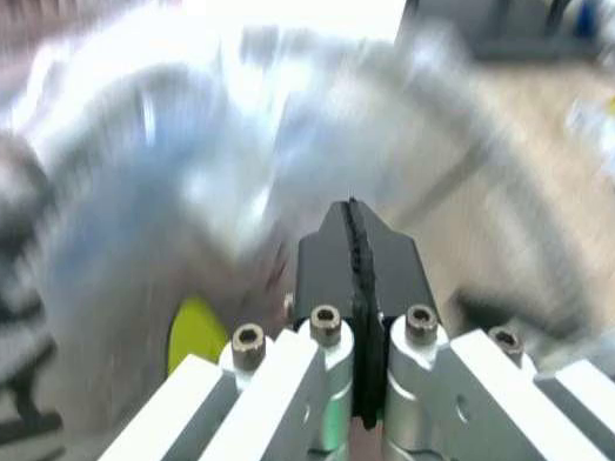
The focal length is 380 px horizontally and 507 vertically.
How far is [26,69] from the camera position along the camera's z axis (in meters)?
0.292

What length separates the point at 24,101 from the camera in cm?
29.8

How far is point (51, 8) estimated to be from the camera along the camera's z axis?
0.942 ft

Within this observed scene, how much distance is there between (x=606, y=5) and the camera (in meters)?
1.110

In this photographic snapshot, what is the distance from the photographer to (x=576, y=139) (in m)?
0.892

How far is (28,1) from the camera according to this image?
0.275m

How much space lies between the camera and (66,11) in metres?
0.296

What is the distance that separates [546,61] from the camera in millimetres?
1100

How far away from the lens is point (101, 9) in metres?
0.315
